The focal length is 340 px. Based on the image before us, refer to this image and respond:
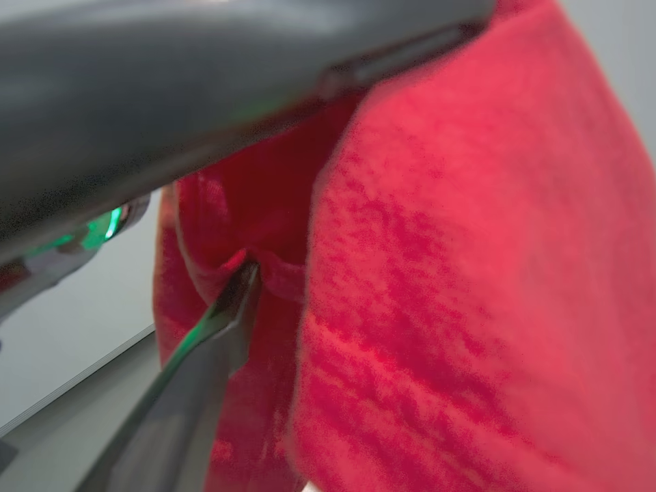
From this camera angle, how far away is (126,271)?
60.6 cm

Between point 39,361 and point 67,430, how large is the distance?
13.5 centimetres

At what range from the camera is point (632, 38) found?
0.41 m

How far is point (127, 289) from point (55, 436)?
0.897ft

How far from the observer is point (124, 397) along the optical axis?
615 mm

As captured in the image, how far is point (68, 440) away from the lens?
21.28 inches

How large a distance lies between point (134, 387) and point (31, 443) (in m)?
0.17

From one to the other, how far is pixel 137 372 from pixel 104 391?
0.208ft

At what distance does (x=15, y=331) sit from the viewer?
0.49 metres

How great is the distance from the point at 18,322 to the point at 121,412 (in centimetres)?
23.6

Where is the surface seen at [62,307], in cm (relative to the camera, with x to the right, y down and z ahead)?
(-43.9, 10.3, 53.0)

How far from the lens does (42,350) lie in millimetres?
527

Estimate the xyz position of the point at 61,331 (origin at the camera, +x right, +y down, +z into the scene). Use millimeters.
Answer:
(-450, 146, 541)

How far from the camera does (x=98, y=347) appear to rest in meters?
0.60

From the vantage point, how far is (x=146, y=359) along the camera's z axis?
2.284 feet

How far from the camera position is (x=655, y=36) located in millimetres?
397

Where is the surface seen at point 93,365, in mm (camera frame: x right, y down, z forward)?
(-450, 230, 620)
